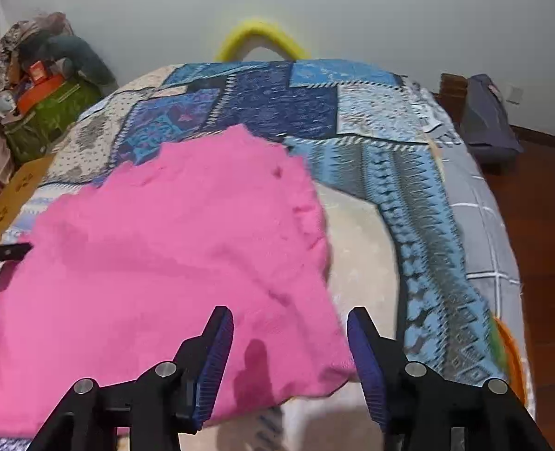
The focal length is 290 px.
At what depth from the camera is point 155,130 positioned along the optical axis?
46.1 cm

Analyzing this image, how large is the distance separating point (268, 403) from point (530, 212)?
50.28 inches

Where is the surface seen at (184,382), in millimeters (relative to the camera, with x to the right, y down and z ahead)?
(-27, 44, 70)

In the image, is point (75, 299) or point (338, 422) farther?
point (75, 299)

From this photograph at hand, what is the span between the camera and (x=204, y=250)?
0.555 ft

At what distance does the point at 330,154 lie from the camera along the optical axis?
0.326 meters

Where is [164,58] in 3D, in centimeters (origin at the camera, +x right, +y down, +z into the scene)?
(-57.7, -86.1, 121.1)

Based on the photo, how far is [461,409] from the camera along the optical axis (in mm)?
52

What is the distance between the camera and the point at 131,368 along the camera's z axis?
13.2 cm

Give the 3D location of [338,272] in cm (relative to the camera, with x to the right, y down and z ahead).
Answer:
(3.7, 2.8, 17.0)

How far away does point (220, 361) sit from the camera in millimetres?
90

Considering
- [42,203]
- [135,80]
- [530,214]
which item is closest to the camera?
[42,203]

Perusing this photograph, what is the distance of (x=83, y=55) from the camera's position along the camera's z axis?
3.498ft

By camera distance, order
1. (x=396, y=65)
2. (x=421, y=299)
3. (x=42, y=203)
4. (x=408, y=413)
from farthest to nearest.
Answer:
(x=396, y=65), (x=42, y=203), (x=421, y=299), (x=408, y=413)

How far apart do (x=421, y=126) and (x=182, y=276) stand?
388mm

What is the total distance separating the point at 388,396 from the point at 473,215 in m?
0.271

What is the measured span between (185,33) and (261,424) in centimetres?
148.6

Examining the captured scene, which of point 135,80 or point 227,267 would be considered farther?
point 135,80

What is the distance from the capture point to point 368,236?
183 mm

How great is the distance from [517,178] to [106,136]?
1.506 m

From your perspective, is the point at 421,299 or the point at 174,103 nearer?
the point at 421,299

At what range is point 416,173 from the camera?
0.303m

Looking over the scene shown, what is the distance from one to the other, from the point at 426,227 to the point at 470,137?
96.3 cm
